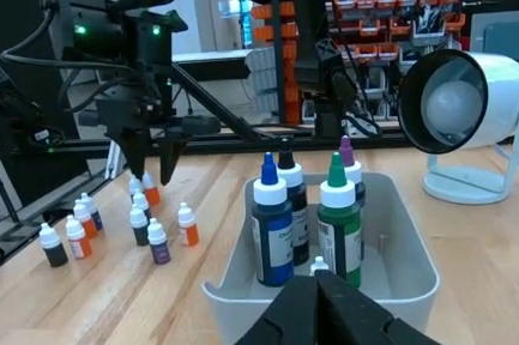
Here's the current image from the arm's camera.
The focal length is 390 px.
Which side of centre, right or left, is the only one the green-tipped bottle at <339, 207> is present in?
=> Right.
Was the camera aimed too far right to have the green-tipped bottle at <339, 207> centred?
=> No.
